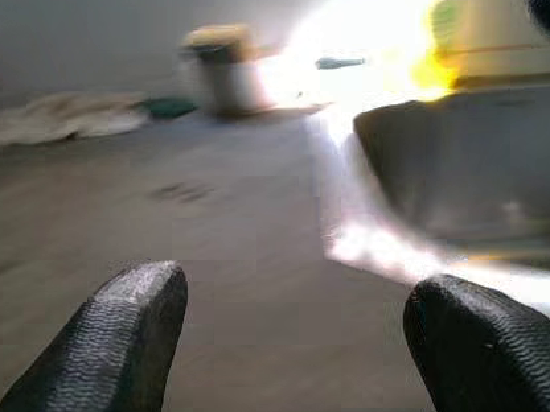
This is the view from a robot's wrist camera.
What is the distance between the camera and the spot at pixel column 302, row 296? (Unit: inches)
9.1
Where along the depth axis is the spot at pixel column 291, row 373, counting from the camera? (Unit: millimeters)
185
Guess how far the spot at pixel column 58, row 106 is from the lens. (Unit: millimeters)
724
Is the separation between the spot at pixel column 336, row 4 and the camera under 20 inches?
no
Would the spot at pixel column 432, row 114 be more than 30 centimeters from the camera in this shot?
yes
